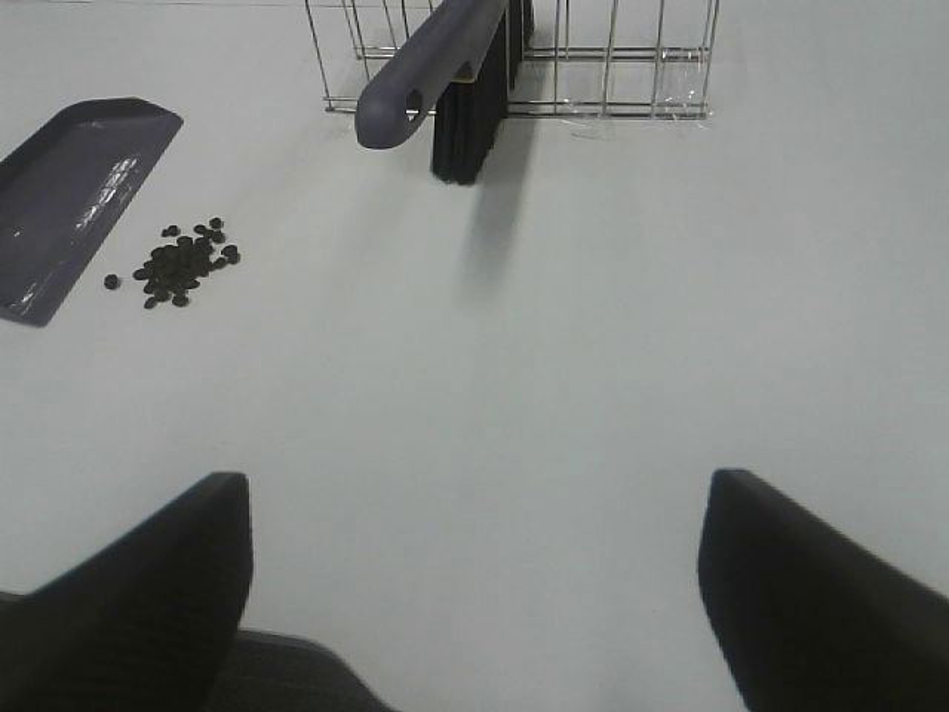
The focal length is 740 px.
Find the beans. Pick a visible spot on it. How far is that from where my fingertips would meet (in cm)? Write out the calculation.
Where the fingertips would meet: at (476, 523), depth ≈ 12.0 cm
Beans: at (183, 267), depth ≈ 49.0 cm
Forward = object depth − fingertip depth = 49.0 − 12.0 = 37.0 cm
Right of the fingertips ≈ -19.2 cm
Down from the fingertips ≈ -7.3 cm
Total distance = √(forward² + right² + down²) = √(37.0² + (-19.2)² + (-7.3)²) = 42.3 cm
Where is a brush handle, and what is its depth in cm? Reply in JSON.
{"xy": [429, 67], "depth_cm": 37.6}
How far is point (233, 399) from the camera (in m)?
0.421
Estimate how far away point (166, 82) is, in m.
0.632
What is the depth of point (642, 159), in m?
0.531
